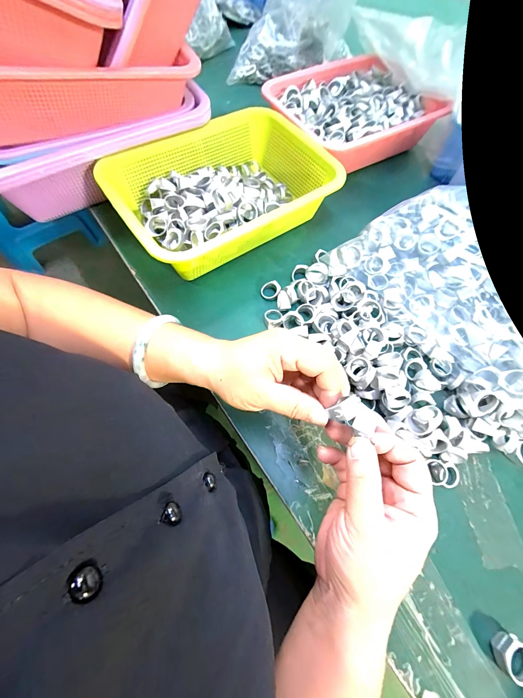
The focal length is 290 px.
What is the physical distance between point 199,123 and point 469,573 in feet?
1.893

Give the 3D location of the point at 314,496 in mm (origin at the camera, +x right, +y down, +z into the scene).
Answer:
(50, 140, 271)

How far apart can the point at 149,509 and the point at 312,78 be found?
638mm

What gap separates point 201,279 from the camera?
0.370m

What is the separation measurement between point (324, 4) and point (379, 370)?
676mm

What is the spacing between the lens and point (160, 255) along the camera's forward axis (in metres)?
0.286

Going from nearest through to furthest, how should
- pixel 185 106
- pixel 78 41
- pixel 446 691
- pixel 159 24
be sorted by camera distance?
pixel 446 691, pixel 78 41, pixel 159 24, pixel 185 106

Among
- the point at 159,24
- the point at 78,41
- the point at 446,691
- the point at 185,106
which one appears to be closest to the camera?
the point at 446,691

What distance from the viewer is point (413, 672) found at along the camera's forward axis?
0.725 ft

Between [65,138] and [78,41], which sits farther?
[65,138]

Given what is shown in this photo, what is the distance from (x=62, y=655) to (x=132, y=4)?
51.2cm

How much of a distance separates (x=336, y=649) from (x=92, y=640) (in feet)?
0.488

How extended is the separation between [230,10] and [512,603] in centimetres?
114.3

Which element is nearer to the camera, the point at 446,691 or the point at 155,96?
the point at 446,691

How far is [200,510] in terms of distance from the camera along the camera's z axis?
166 millimetres

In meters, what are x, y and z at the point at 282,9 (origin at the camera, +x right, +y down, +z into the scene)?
(0.039, -0.634, 0.533)

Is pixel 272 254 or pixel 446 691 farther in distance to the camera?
pixel 272 254

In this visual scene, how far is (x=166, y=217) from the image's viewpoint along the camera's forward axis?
350 millimetres

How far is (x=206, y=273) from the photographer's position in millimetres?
369

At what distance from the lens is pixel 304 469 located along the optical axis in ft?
0.917

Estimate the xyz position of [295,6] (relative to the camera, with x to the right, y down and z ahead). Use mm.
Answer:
(62, -614, 512)

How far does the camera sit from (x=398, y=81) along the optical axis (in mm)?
479

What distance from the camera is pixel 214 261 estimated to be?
0.348 metres
